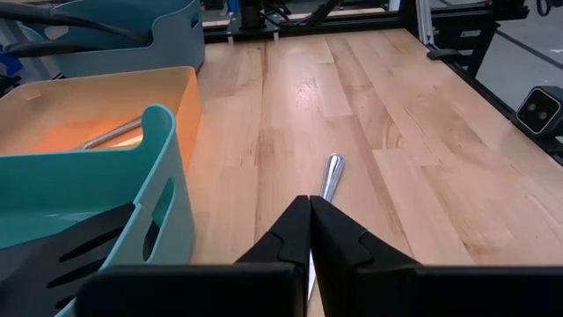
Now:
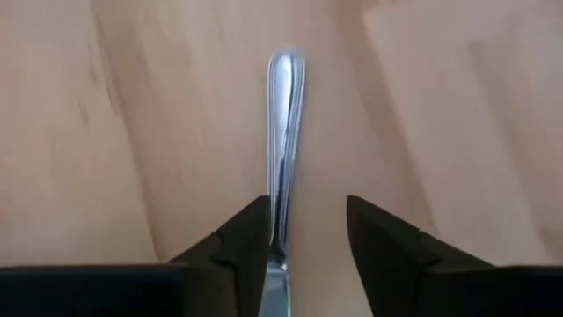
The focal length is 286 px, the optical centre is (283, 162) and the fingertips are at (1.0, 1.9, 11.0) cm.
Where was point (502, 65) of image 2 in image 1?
[438, 179]
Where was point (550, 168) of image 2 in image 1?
[466, 219]
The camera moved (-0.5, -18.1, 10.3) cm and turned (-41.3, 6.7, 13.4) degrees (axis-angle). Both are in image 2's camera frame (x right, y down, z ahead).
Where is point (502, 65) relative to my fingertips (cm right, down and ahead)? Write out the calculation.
Same point in image 1: (438, 179)
Lens distortion: small
With the camera's turn undone = (438, 179) rotated by (41.3, -6.7, -13.4) degrees = (408, -100)
Disparity in y = -100 − 65 = -165 px
Pixels from centre = -100 − 162 = -262 px
Depth = (focal length × move down − pixels from centre × move ahead) ÷ disparity = (286 × (-18.1) − (-262) × 10.3) ÷ (-165) = (-5176.6 − (-2698.6)) ÷ (-165) = -2478 ÷ (-165) = 15.0 cm
Right of the camera = (x − centre x) × depth ÷ focal length = (502 − 283) × 15.0 ÷ 286 = 11.5 cm
Down from the camera = (y − centre y) × depth ÷ focal length = (65 − 162) × 15.0 ÷ 286 = -5.1 cm
From the fingertips = (right, down, depth) − fingertips = (11.5, -5.1, 15.0) − (1.0, 1.9, 11.0) = (10.5, -7.0, 4.0) cm
Between the fingers? no
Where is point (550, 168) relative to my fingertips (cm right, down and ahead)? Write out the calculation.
Same point in image 1: (466, 219)
Lens distortion: small
With the camera's turn undone = (466, 219) rotated by (41.3, -6.7, -13.4) degrees = (432, -47)
Disparity in y = -47 − 168 = -215 px
Pixels from centre = -47 − 162 = -209 px
Depth = (focal length × move down − pixels from centre × move ahead) ÷ disparity = (286 × (-18.1) − (-209) × 10.3) ÷ (-215) = (-5176.6 − (-2152.7)) ÷ (-215) = -3023.9 ÷ (-215) = 14.1 cm
Right of the camera = (x − centre x) × depth ÷ focal length = (550 − 283) × 14.1 ÷ 286 = 13.2 cm
Down from the camera = (y − centre y) × depth ÷ focal length = (168 − 162) × 14.1 ÷ 286 = 0.3 cm
From the fingertips = (right, down, depth) − fingertips = (13.2, 0.3, 14.1) − (1.0, 1.9, 11.0) = (12.2, -1.6, 3.1) cm
Between the fingers? no
